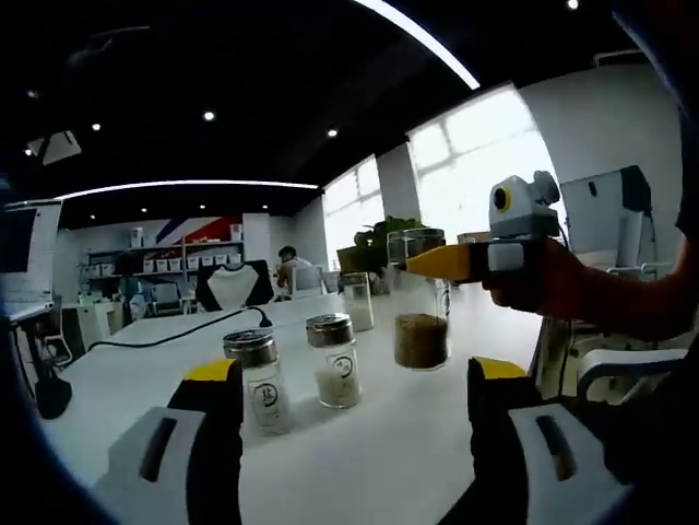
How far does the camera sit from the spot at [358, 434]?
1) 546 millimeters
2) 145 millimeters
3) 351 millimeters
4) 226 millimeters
2)
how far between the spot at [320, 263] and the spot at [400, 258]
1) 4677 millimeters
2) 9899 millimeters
1)
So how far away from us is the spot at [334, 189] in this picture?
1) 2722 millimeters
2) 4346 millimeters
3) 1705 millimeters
2)
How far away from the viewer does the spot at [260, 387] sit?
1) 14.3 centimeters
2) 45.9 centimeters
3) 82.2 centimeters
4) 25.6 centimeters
1)
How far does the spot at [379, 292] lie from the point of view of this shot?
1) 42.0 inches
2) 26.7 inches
1)
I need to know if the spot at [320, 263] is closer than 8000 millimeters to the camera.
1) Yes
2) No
1)
